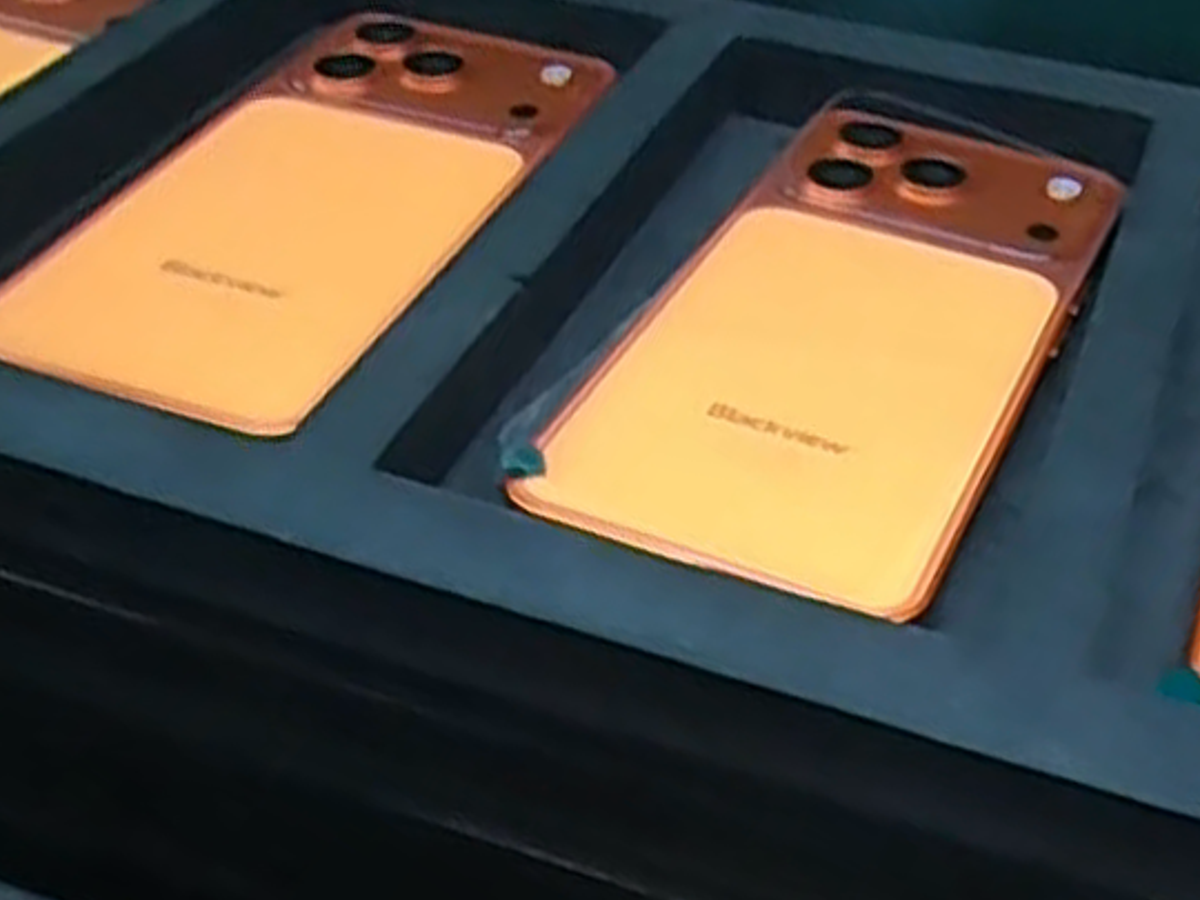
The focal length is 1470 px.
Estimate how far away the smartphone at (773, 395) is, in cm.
28.9
